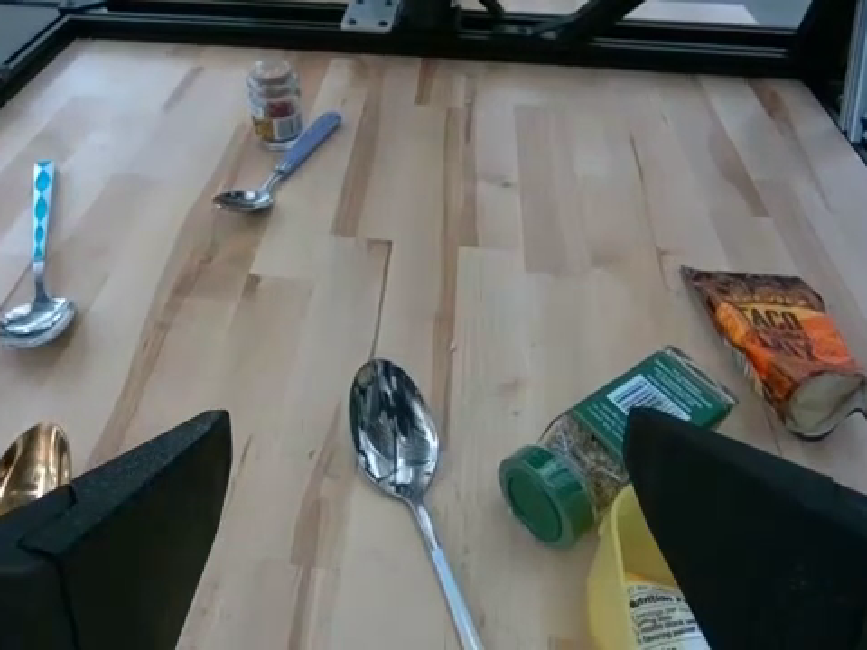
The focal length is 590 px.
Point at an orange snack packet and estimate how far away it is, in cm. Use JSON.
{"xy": [773, 324], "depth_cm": 33.3}
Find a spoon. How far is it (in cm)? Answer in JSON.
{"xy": [392, 425], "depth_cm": 27.5}
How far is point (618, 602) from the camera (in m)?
0.20
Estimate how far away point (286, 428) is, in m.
0.30
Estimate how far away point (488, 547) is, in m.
0.26
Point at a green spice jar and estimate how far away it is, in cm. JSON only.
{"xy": [564, 479], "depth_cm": 23.9}
